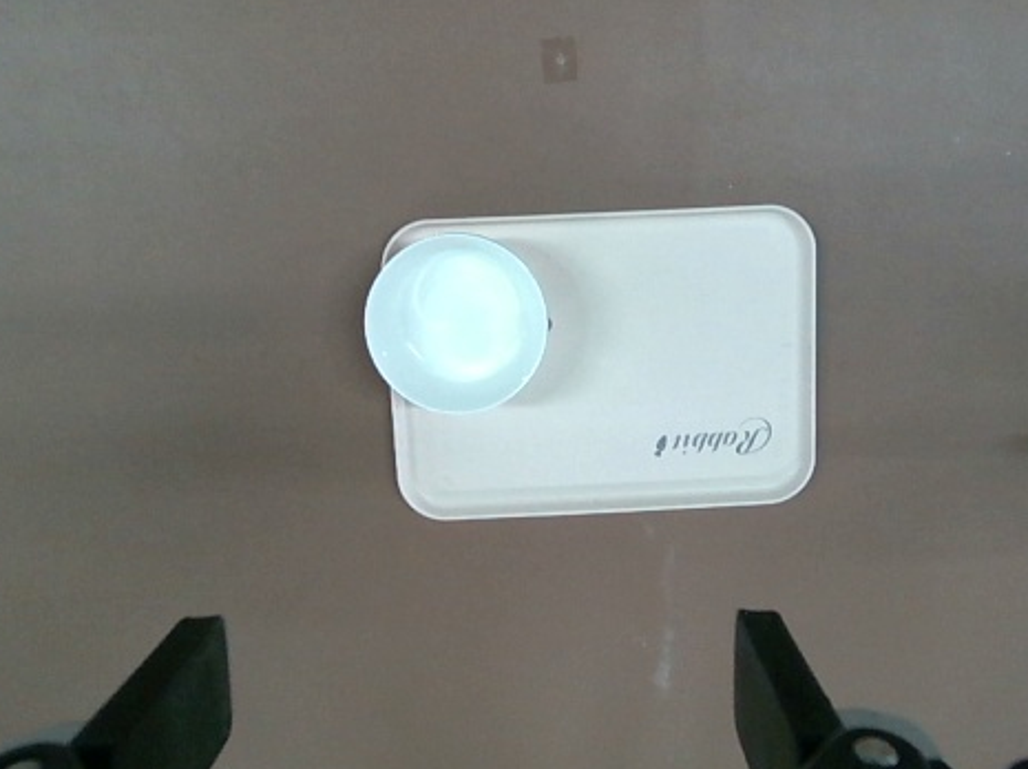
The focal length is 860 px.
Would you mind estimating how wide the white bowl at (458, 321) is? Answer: About 120 mm
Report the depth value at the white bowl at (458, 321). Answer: About 596 mm
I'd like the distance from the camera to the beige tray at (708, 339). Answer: About 618 mm
